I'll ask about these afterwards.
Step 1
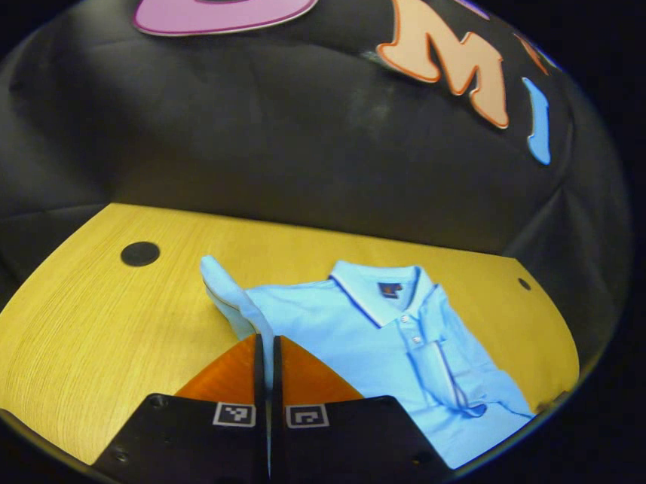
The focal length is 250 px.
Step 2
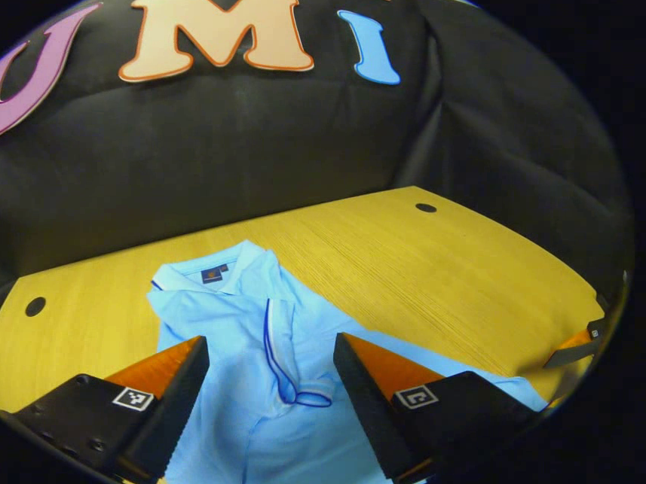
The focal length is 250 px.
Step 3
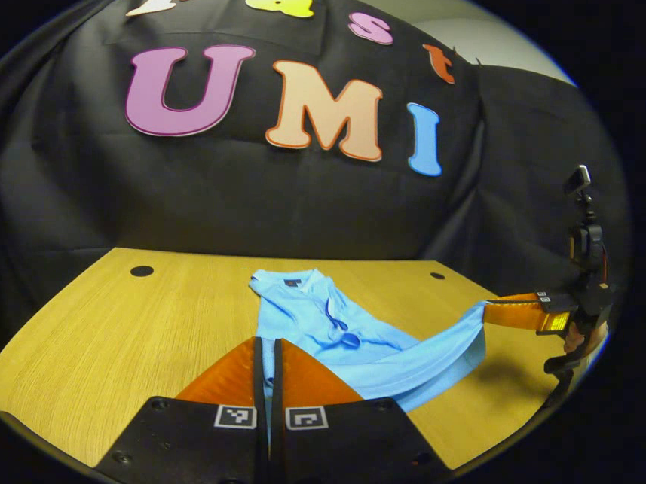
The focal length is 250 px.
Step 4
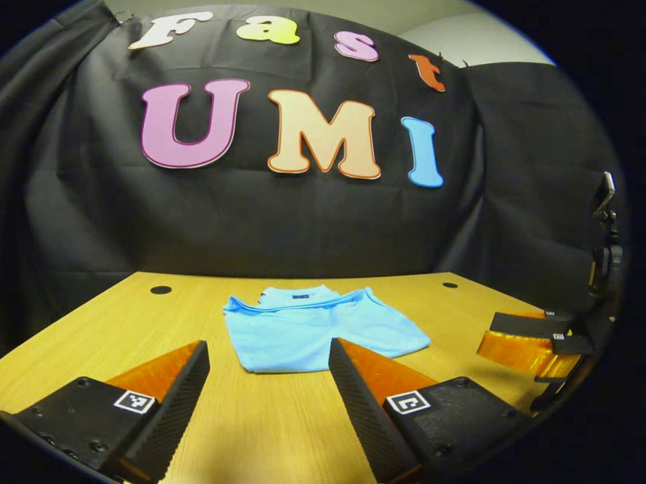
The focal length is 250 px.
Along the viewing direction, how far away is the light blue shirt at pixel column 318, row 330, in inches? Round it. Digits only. 15
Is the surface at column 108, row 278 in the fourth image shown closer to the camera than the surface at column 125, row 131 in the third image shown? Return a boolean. false
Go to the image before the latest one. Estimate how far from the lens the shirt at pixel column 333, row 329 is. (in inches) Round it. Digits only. 14
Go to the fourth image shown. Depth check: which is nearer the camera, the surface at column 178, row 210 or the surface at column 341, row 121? surface at column 178, row 210
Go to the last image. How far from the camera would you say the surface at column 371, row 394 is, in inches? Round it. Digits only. 4
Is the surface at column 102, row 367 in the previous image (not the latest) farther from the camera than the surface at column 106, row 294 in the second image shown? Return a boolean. false
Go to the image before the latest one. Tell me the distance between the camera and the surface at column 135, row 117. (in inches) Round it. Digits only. 14
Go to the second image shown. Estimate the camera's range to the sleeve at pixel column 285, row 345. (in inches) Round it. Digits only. 8
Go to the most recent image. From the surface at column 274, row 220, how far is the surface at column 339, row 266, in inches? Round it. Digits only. 9
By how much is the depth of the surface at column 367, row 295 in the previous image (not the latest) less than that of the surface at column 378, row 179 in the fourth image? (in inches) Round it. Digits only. 7
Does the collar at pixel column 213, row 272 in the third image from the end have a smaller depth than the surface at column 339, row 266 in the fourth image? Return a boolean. true
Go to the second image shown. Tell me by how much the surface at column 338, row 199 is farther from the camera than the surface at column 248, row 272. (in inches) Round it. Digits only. 10
